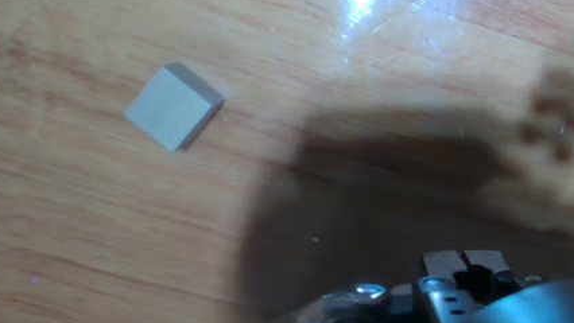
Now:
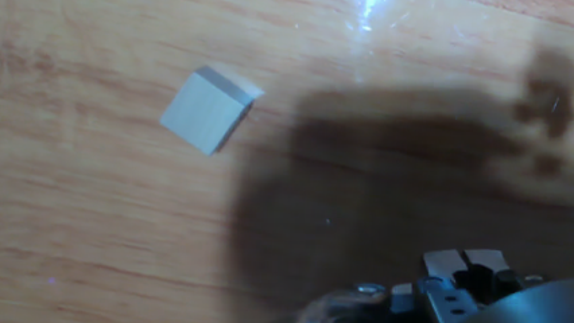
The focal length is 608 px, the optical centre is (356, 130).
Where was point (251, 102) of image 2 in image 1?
[221, 103]
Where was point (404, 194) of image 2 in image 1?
[371, 206]
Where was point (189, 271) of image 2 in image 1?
[147, 270]
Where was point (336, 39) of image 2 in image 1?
[311, 45]
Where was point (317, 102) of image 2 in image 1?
[288, 107]
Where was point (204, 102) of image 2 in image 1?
[171, 98]
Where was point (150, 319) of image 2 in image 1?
[104, 317]
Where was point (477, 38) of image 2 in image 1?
[453, 53]
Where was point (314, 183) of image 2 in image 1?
[280, 189]
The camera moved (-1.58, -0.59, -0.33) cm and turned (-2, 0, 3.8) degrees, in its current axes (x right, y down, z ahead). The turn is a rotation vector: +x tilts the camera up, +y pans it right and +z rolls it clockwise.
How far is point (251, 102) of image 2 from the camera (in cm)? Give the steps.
Same point in image 1: (221, 103)
Lens distortion: small
With the camera's turn undone = (221, 103) rotated by (2, 0, -3.8) degrees = (219, 91)
Disparity in x = 219 − 251 = -32 px
Pixels from centre = 219 − 356 = -137 px
Depth = (focal length × move right − pixels from centre × move ahead) / disparity = (608 × (-1.58) − (-137) × (-0.33)) / (-32) = (-960.64 − 45.21) / (-32) = -1005.85 / (-32) = 31.4 cm
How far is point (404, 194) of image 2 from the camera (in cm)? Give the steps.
Same point in image 1: (371, 206)
Lens distortion: small
With the camera's turn undone = (371, 206) rotated by (2, 0, -3.8) degrees = (375, 183)
Disparity in x = 375 − 404 = -29 px
Pixels from centre = 375 − 356 = 19 px
Depth = (focal length × move right − pixels from centre × move ahead) / disparity = (608 × (-1.58) − 19 × (-0.33)) / (-29) = (-960.64 − (-6.27)) / (-29) = -954.37 / (-29) = 32.9 cm
